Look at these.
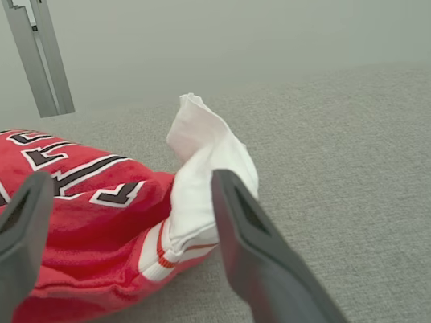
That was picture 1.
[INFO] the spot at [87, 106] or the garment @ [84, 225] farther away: the spot at [87, 106]
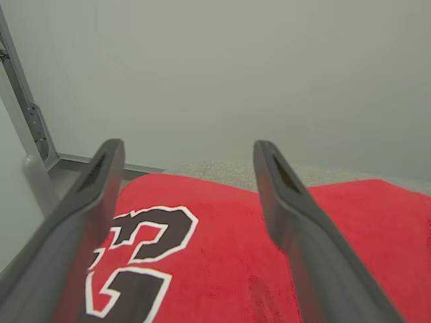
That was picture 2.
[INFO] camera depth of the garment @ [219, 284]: 138 mm
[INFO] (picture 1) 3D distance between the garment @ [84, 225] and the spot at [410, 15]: 811 mm
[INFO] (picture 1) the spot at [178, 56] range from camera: 768 mm
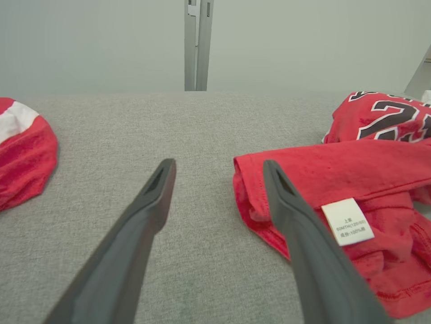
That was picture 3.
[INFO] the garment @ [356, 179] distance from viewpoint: 174 mm
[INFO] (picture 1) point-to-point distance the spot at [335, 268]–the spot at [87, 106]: 638 mm
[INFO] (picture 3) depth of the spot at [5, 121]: 217 mm
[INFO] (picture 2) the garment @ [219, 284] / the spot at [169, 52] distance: 533 mm
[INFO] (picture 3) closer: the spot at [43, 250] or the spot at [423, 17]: the spot at [43, 250]
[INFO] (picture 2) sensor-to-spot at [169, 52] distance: 596 mm
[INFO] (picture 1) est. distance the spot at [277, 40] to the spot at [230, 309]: 648 mm
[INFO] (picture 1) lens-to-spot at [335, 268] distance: 257 mm
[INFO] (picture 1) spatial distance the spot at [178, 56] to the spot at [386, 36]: 391 mm
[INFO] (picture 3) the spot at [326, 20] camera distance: 686 mm
